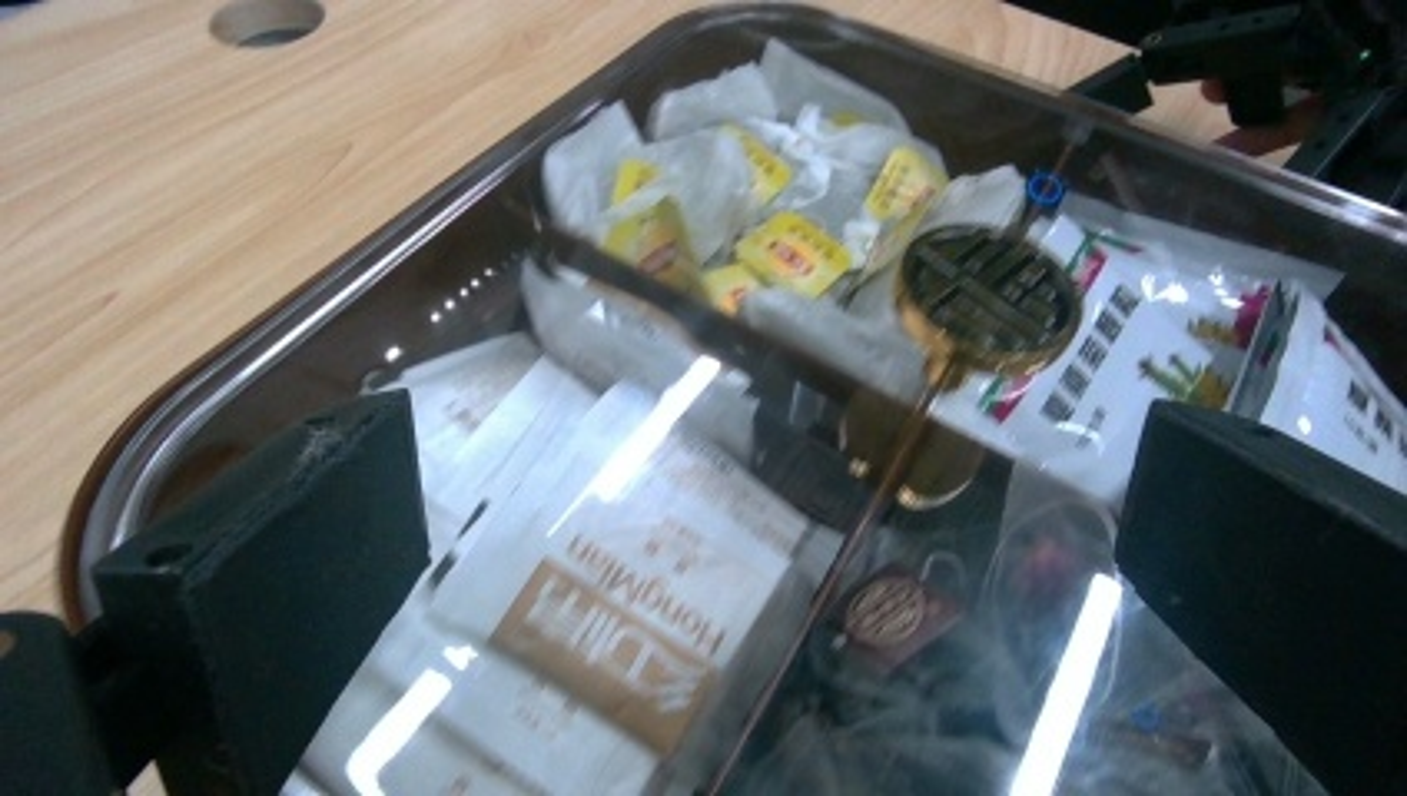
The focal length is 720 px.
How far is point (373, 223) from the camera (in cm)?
25.8
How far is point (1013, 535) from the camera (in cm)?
14.5
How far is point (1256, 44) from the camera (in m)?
0.249
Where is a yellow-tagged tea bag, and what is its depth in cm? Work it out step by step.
Location: (794, 257)
Edge pixels: (759, 227), (829, 283)
Apparent size = √((829 − 759)² + (283 − 227)²) = 90 px
Actual size ≈ 2.7 cm
Depth = focal length × actual size / apparent size = 720 × 2.7 / 90 = 21.6 cm
